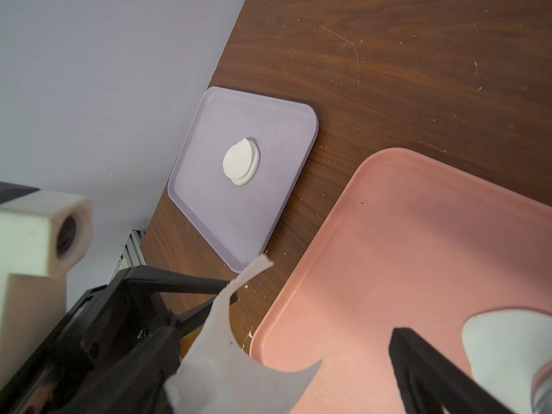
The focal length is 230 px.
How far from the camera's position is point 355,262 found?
22.6cm

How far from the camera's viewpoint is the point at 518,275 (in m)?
0.158

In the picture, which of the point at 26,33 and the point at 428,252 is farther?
the point at 26,33

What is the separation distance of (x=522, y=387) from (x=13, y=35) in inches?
26.61

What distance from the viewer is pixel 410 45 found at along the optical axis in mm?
246

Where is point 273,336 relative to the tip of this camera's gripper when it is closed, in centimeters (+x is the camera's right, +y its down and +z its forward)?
(-0.2, 8.5, 16.7)

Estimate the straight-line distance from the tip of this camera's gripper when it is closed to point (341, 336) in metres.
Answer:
0.151

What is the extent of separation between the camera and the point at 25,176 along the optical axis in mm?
426

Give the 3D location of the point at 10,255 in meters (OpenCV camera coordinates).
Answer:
(-0.102, 0.017, 0.087)

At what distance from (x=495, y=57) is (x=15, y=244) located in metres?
0.330

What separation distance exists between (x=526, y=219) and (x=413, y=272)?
79mm

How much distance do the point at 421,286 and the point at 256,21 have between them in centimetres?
48.2

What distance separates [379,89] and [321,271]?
0.632 ft

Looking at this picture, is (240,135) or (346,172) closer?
(346,172)

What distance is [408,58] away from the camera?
0.243 metres

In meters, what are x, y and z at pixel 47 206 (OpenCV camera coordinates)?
(-0.097, 0.000, 0.097)

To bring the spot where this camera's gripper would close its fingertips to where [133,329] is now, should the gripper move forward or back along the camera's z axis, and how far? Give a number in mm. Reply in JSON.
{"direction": "forward", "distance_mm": 66}

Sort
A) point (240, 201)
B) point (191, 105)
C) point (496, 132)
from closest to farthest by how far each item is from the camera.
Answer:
1. point (496, 132)
2. point (240, 201)
3. point (191, 105)

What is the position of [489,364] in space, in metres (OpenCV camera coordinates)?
(0.143, 0.099, 0.156)

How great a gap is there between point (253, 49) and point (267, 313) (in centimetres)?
41.2

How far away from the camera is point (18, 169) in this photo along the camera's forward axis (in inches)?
16.37

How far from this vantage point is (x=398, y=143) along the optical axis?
0.229 meters

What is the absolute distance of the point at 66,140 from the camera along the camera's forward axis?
1.428ft

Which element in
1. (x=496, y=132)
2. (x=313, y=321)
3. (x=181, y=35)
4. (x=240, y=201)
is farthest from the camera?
(x=181, y=35)

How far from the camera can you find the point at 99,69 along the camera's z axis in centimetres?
41.7

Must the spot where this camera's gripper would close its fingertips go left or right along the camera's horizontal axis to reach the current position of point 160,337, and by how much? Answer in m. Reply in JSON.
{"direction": "left", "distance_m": 0.047}
